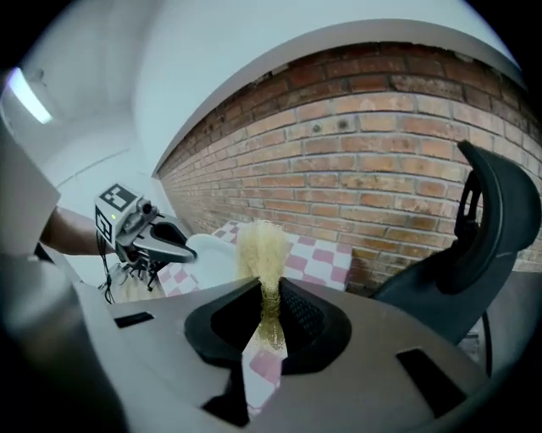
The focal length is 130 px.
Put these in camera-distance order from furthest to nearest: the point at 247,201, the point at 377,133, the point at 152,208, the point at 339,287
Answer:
the point at 247,201
the point at 339,287
the point at 377,133
the point at 152,208

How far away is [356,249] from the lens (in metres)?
0.47

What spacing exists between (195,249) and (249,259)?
12.6 cm

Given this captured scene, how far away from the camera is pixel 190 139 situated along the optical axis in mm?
796

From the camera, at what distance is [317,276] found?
40.6 centimetres

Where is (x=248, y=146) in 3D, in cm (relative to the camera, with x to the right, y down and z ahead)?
(-9.4, -32.3, 54.9)

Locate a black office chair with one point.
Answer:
(486, 227)

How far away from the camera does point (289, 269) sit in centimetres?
46.4

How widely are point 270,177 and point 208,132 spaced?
50.3 cm

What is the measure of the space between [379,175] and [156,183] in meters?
3.30

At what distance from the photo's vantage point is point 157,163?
123.3 cm

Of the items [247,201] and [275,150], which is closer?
[275,150]

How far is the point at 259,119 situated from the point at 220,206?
2.316 ft

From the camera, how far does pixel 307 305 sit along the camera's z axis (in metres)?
0.07

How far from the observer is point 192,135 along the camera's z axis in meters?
0.76

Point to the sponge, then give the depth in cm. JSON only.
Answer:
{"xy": [262, 250], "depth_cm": 10.1}

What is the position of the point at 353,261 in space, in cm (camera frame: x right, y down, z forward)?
(38.7, 20.9, 50.2)

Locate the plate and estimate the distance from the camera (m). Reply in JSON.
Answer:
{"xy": [212, 259], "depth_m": 0.171}

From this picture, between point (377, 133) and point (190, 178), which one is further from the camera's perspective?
point (190, 178)

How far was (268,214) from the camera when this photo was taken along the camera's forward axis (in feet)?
2.26
